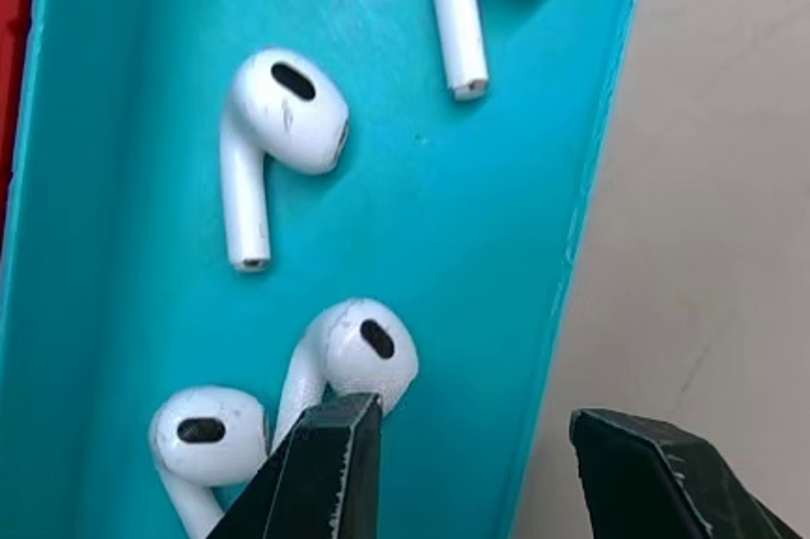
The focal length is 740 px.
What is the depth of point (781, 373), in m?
0.120
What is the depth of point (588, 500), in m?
0.104
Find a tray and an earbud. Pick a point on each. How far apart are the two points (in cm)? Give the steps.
Tray: pixel (450, 207), depth ≈ 11.8 cm
Earbud: pixel (284, 110), depth ≈ 10.3 cm
Offset across the image ≈ 2.6 cm
Depth offset = 11.8 − 10.3 = 1.5 cm
Distance = √(offset across the image² + depth offset²) = √(2.6² + 1.5²) = 3.0 cm
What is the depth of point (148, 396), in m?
0.118
